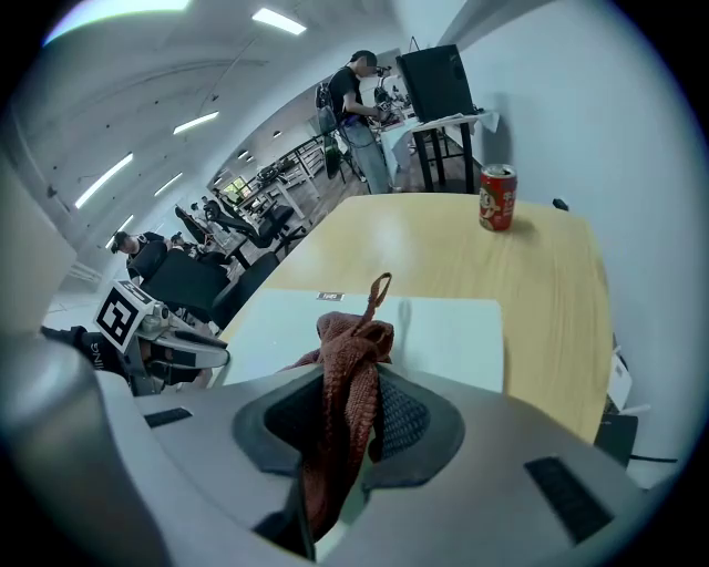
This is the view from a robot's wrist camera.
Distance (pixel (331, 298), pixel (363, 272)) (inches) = 4
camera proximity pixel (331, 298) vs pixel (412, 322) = pixel (412, 322)
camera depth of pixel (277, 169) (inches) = 85
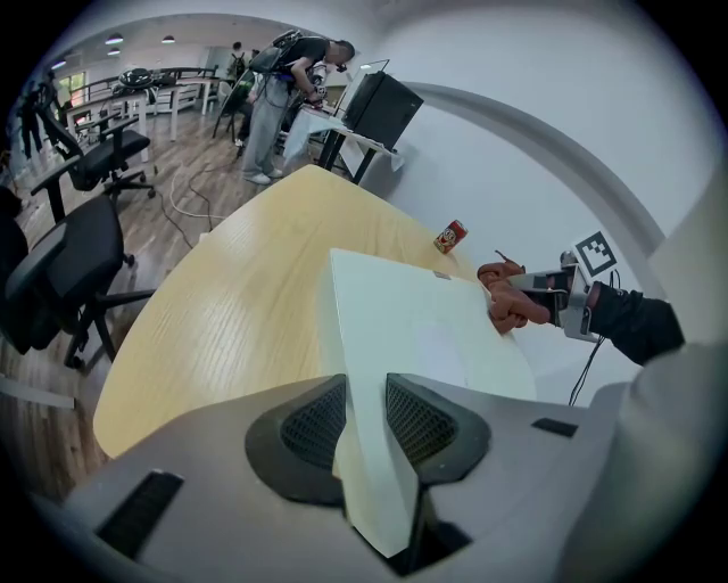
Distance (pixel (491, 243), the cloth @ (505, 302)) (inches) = 34
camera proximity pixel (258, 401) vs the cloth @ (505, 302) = pixel (258, 401)
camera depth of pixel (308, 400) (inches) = 3
